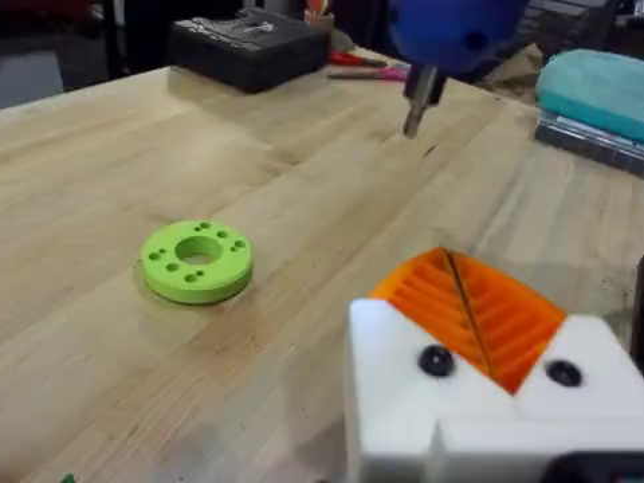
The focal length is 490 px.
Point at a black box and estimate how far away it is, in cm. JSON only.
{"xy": [248, 48], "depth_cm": 69.8}
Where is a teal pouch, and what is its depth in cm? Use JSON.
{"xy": [621, 87], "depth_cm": 72.2}
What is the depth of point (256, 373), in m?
0.34
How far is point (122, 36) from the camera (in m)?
2.71
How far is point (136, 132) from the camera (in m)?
0.58
